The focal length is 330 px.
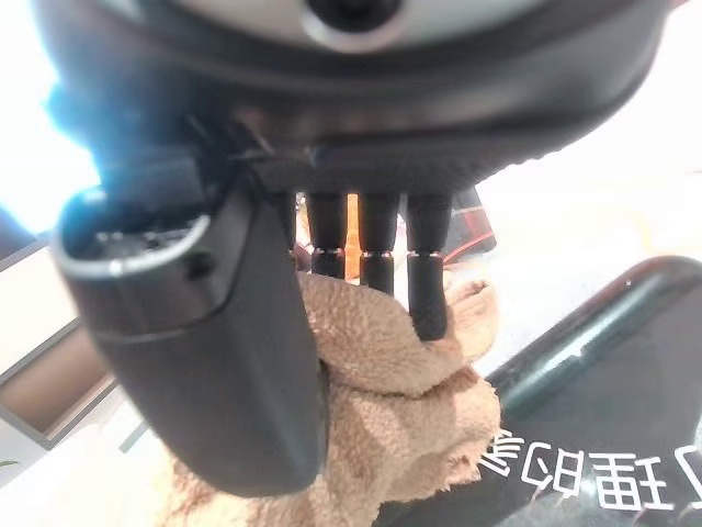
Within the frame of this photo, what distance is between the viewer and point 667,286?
0.663 ft

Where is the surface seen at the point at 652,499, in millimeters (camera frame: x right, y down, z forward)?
(126, 94, 135)

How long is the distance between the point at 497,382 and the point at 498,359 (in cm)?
2.9

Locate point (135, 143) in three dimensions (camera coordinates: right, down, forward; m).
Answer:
(-0.033, -0.020, 0.052)

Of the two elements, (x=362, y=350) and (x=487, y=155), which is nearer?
(x=487, y=155)

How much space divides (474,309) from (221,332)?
8.0 centimetres

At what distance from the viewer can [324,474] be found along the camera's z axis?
0.325 feet

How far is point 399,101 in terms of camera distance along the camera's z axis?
5.1 cm

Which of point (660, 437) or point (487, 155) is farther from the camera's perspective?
point (660, 437)

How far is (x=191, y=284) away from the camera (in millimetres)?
55

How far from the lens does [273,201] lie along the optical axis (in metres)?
0.072

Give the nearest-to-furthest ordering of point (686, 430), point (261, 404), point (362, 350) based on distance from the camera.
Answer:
point (261, 404), point (362, 350), point (686, 430)

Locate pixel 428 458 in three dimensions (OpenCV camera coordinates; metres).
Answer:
(0.027, 0.063, 0.114)

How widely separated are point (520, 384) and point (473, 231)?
0.236m

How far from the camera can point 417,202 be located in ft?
0.341

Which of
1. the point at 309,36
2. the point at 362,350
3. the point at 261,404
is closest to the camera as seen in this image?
the point at 309,36

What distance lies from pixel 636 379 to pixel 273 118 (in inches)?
8.59

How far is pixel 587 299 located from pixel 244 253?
244 mm

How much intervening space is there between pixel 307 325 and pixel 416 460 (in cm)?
6.6

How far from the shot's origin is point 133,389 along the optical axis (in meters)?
0.065

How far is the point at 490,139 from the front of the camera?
2.28 inches

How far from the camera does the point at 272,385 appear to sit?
7.1cm

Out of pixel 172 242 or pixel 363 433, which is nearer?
pixel 172 242
